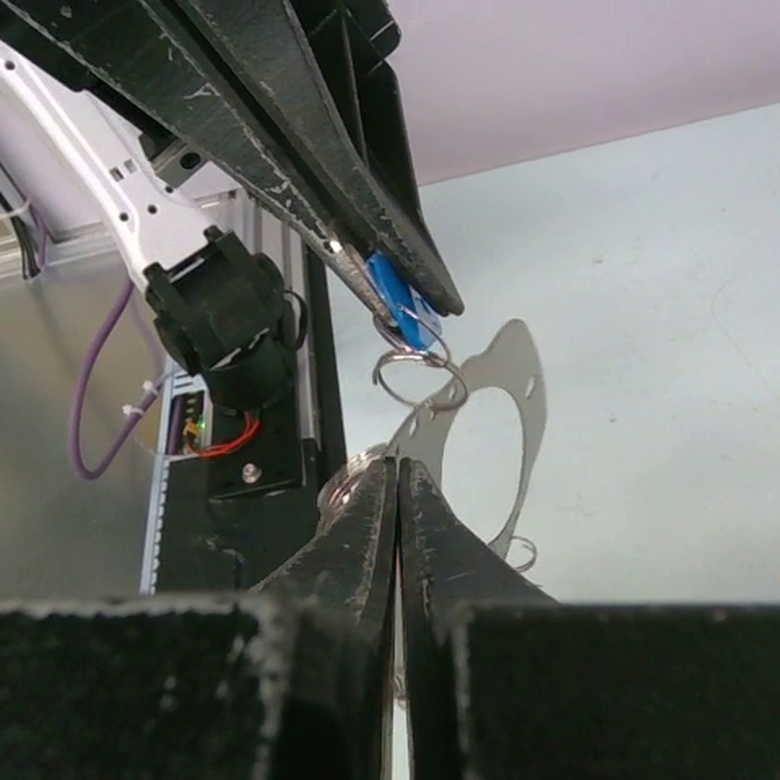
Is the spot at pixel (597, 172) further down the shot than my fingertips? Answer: no
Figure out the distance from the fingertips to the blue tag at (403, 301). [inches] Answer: 1.4
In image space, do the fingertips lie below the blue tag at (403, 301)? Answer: yes
